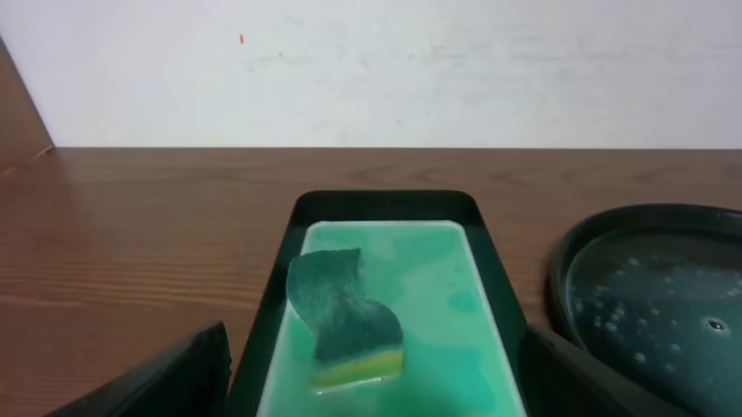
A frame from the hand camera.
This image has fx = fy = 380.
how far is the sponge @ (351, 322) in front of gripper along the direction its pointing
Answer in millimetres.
131 millimetres
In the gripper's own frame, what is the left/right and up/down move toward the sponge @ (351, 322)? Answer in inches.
Left by 0.6 inches, down by 4.5 inches
